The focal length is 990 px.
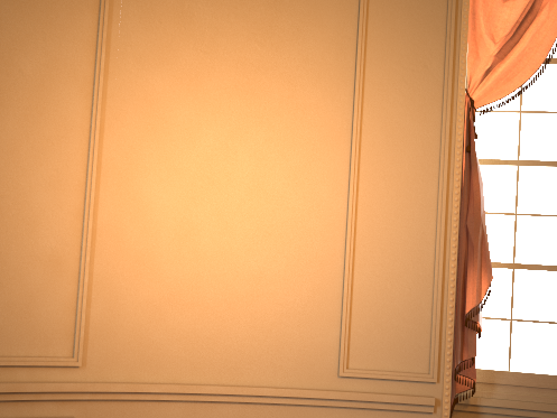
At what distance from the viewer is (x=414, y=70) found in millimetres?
5938

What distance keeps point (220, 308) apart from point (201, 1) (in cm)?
174

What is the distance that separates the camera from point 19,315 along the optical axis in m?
4.95

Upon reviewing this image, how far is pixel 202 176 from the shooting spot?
5574 millimetres

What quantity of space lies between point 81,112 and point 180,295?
3.75 ft

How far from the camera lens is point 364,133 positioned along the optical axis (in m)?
5.88

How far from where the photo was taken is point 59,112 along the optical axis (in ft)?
16.8

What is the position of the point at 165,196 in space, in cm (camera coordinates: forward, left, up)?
(547, 63, 7)

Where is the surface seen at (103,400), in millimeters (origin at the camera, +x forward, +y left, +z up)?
(5231, 930, -1020)

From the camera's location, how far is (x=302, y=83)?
582 cm

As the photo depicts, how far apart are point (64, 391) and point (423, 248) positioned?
87.3 inches

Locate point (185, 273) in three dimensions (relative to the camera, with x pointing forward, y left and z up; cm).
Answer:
(550, 52, -36)

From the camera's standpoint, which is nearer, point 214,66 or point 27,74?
point 27,74

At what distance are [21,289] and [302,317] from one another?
164cm

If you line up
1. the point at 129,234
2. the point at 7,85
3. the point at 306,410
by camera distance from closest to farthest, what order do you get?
the point at 7,85, the point at 129,234, the point at 306,410

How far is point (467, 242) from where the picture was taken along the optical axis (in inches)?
228

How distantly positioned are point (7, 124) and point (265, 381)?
2.03 meters

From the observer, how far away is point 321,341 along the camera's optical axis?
5.74m

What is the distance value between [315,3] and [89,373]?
2498 mm

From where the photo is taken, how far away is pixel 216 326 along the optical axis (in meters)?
5.56

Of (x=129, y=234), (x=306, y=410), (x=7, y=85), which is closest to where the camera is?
(x=7, y=85)

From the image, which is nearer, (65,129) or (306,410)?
(65,129)
